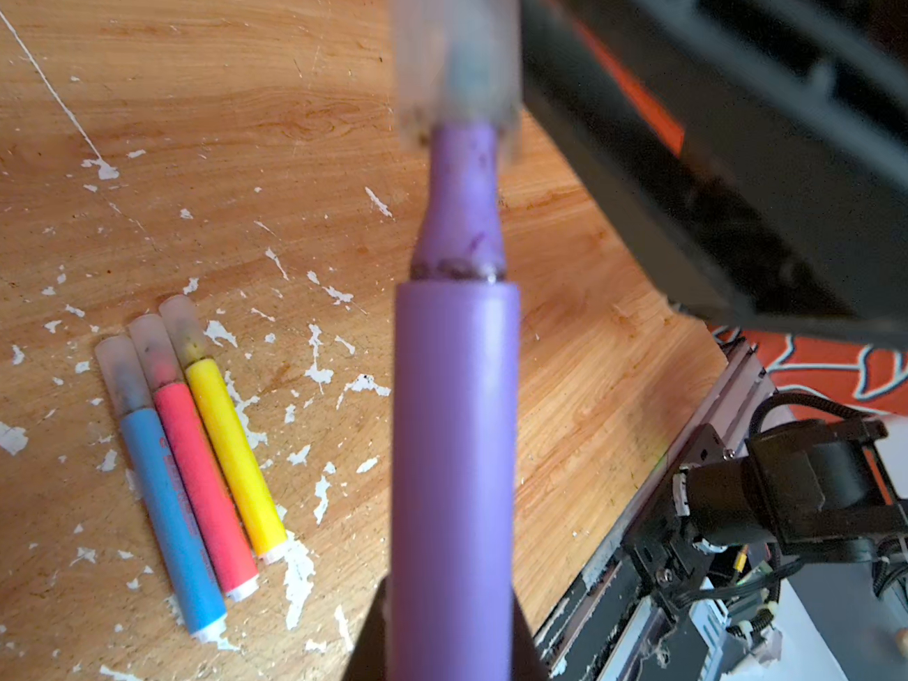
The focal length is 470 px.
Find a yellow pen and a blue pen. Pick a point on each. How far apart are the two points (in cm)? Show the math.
Yellow pen: at (224, 427), depth: about 23.2 cm
Blue pen: at (140, 427), depth: about 21.3 cm
Offset in the image plane: about 3.0 cm
Depth offset = 23.2 - 21.3 = 1.9 cm
Distance = sqrt(offset in the image plane^2 + depth offset^2) = sqrt(3.0^2 + 1.9^2) = 3.6 cm
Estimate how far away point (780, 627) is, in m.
0.425
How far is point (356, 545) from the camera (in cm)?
25.6
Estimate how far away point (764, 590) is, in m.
0.426
